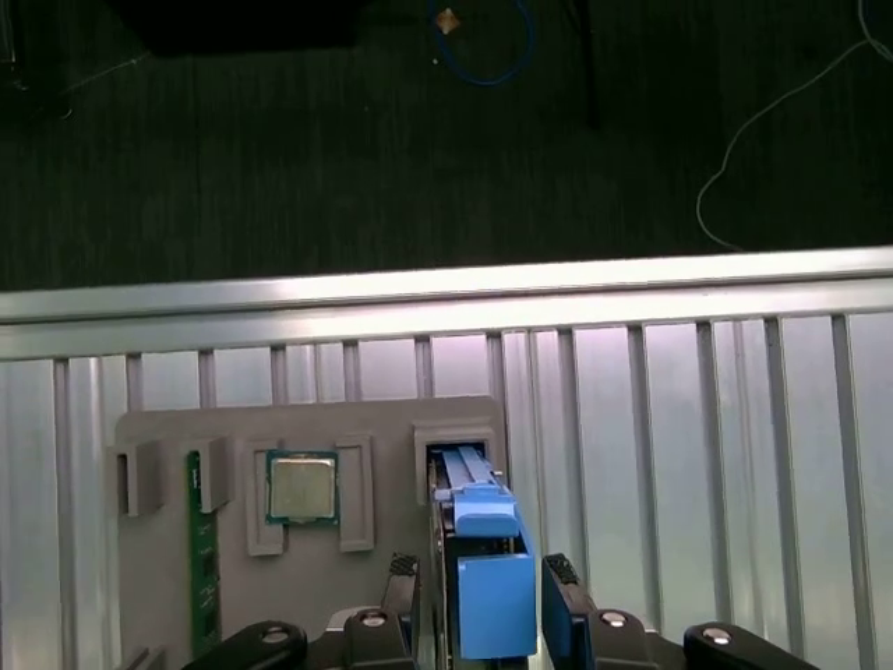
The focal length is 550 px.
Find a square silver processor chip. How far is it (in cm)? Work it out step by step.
Location: (302, 480)
Edges: (269, 488), (335, 488)
Size in the image = 335 − 269 = 66 px
Physical size ≈ 3.3 cm
Depth = focal length × physical size ÷ size in the image = 550 × 3.3 ÷ 66 = 27.5 cm
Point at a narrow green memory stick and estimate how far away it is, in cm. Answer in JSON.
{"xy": [203, 524], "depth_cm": 27.3}
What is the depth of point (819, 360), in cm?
31.0
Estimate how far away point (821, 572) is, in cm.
30.3
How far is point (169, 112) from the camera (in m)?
1.10
